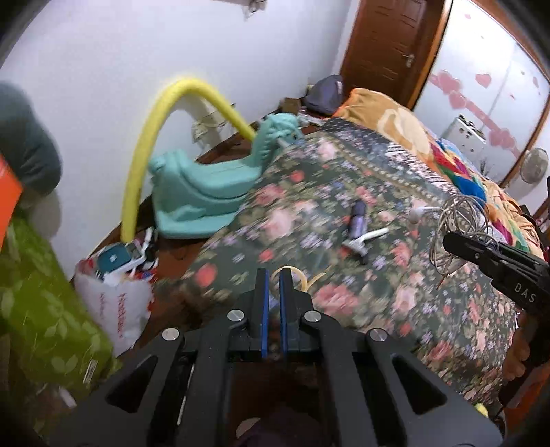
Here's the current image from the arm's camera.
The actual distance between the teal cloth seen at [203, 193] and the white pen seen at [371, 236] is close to 0.578 metres.
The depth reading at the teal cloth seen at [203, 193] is 0.709 metres.
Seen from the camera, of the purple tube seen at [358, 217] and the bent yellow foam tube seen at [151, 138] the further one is the bent yellow foam tube.
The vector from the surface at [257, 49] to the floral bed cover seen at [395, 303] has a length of 1.272 metres.
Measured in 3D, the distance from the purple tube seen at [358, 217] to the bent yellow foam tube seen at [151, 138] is 0.711 metres.
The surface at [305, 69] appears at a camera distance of 1.531 metres.
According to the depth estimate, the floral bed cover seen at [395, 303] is 0.287 metres from the camera.
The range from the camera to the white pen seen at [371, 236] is 0.324 metres.
